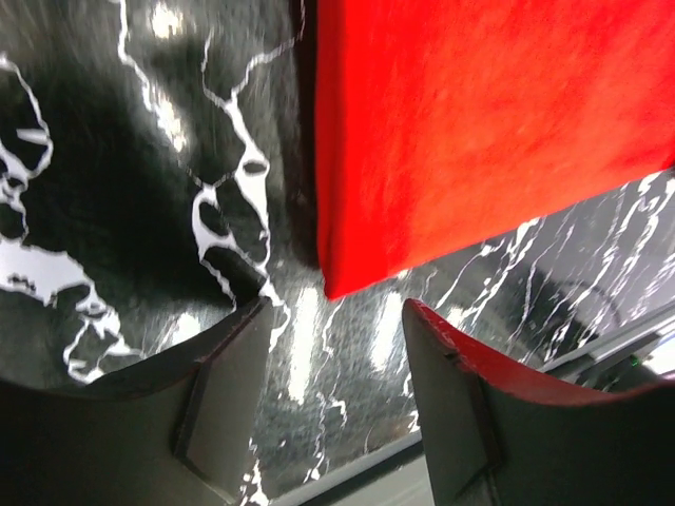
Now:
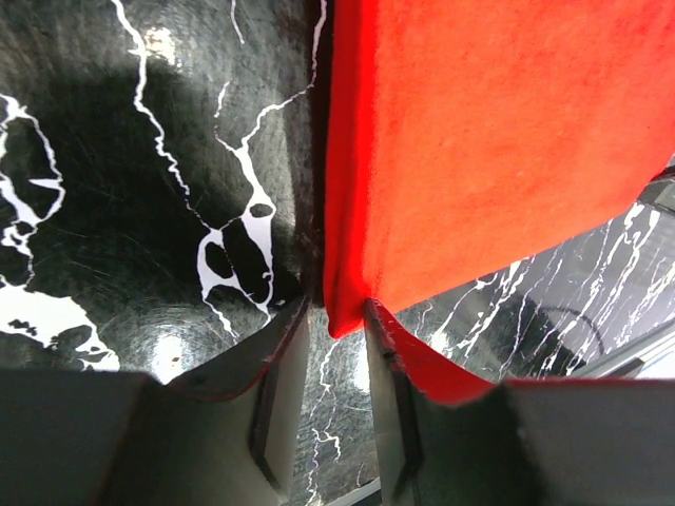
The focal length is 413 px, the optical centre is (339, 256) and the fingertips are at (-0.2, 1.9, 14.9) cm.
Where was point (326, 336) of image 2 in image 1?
[325, 299]
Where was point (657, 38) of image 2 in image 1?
out of view
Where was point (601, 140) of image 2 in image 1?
[610, 94]
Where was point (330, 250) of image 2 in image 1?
[322, 209]
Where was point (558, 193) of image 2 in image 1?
[562, 152]
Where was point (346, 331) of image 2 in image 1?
[343, 294]
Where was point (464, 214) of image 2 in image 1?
[462, 172]
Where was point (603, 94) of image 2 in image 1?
[611, 43]
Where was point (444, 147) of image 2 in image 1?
[439, 99]
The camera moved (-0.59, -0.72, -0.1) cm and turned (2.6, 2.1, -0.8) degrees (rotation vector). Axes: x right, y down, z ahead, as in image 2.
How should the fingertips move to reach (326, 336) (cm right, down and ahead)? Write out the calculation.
Same point in image 1: (325, 299)
Lens distortion: small
With the camera's turn undone = (325, 299) rotated by (-2.6, -2.1, 0.8) degrees = (309, 318)
Parallax in y = 318 - 336 = -18 px
Pixels from centre = 318 - 256 = 62 px
Depth = (focal length × move down - pixels from centre × move ahead) / parallax = (413 × (-0.72) - 62 × (-0.1)) / (-18) = (-297.36 - (-6.2)) / (-18) = -291.16 / (-18) = 16.2 cm
Right of the camera = (x - centre x) × depth / focal length = (326 - 339) × 16.2 / 413 = -0.5 cm
Down from the camera = (y - centre y) × depth / focal length = (336 - 256) × 16.2 / 413 = 3.1 cm
From the fingertips = (right, down, depth) - fingertips = (-0.5, 3.1, 16.2) - (-0.2, 1.9, 14.9) = (-0.3, 1.2, 1.3) cm
Would the fingertips close on that exact spot? maybe
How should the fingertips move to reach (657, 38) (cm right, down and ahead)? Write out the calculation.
Same point in image 1: out of view, so can't triangulate
Depth by eye ≈ 16.7 cm
Right of the camera ≈ 13.0 cm
Down from the camera ≈ -9.0 cm
From the fingertips = (right, down, depth) - fingertips = (13.0, -9.0, 16.7) - (-0.2, 1.9, 14.9) = (13.2, -10.9, 1.8) cm
Would the fingertips close on that exact spot? no
